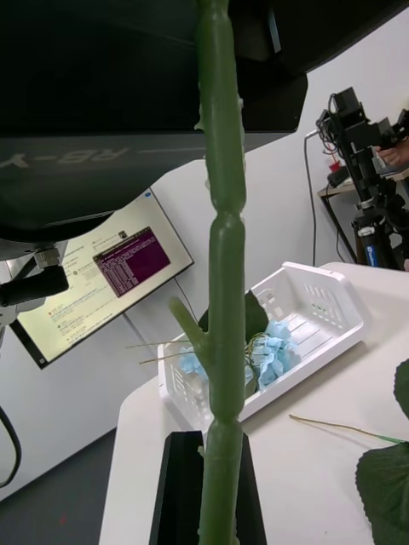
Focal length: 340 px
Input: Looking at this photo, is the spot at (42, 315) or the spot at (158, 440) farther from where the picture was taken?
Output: The spot at (42, 315).
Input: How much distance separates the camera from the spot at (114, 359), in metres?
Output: Approx. 2.35 metres.
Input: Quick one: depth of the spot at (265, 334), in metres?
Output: Approx. 0.61 metres.
